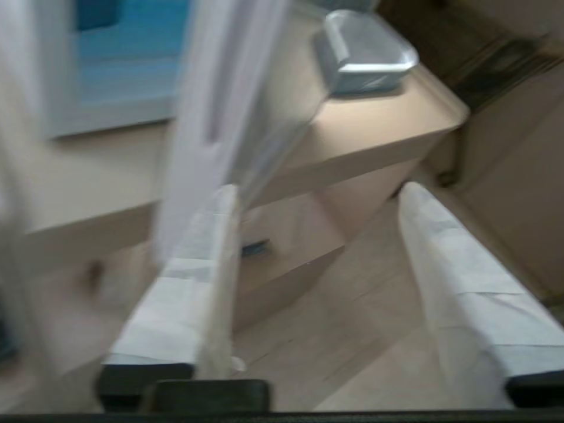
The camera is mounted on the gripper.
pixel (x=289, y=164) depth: 1.8 feet.
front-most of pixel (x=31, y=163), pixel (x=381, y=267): Pixel (x=31, y=163).
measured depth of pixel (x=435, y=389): 4.8 feet.
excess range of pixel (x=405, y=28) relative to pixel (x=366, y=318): 1.7 feet.
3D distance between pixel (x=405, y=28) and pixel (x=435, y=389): 5.9 feet.
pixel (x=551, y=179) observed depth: 5.7 feet.
